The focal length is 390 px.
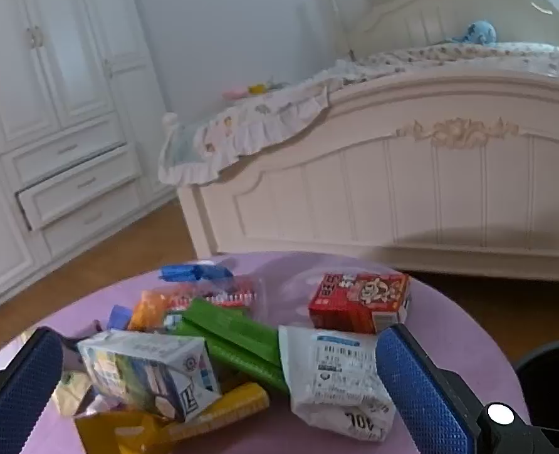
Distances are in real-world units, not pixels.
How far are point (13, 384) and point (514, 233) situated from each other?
3.599ft

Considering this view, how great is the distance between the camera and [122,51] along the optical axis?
233.8 centimetres

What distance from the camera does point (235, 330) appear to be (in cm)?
31.0

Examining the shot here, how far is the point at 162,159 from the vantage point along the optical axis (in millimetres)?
1314

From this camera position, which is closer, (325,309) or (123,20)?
(325,309)

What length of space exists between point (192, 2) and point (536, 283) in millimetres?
2799

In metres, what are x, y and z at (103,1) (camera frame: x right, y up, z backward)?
(-1.148, 1.582, -2.157)

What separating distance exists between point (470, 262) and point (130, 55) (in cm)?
247.1

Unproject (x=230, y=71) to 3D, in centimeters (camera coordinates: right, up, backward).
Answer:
(-34.6, 118.7, -278.8)

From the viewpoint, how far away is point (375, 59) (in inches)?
94.14

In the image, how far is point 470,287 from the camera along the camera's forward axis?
1.198 m

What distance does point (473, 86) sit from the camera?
79.3cm

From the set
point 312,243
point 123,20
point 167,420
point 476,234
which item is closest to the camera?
point 167,420

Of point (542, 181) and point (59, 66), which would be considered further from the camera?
point (59, 66)

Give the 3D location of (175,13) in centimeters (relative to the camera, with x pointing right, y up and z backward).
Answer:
(-72.5, 161.4, -252.9)

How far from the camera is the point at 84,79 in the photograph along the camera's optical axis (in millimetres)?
2111

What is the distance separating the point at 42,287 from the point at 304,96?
174.5 cm

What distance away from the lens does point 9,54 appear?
1649mm

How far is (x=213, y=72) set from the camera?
275.9cm

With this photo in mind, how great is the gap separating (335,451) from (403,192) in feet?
2.917

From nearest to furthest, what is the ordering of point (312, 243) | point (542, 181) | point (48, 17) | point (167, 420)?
1. point (167, 420)
2. point (542, 181)
3. point (312, 243)
4. point (48, 17)

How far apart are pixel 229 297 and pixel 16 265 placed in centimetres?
199.1

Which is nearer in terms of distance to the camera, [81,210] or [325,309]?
[325,309]
